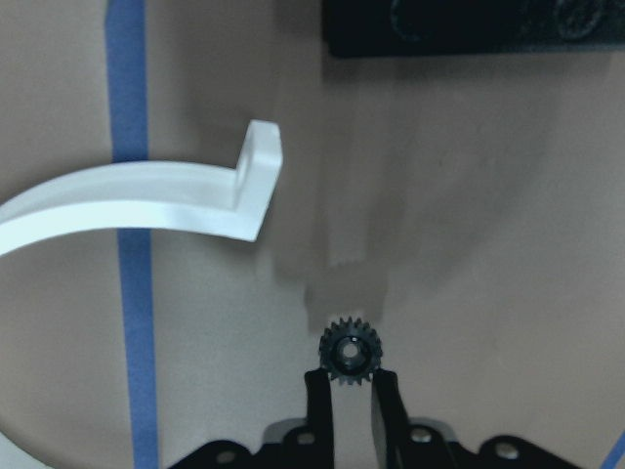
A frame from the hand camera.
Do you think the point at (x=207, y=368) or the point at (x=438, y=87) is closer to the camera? The point at (x=438, y=87)
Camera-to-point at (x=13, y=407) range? 0.166 meters
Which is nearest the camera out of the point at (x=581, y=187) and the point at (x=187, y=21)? The point at (x=187, y=21)
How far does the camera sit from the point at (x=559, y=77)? 0.136 meters
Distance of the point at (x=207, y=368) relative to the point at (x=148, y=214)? 0.081 meters
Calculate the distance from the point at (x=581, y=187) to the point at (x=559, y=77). 0.041 meters
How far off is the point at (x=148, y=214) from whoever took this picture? 0.112 meters
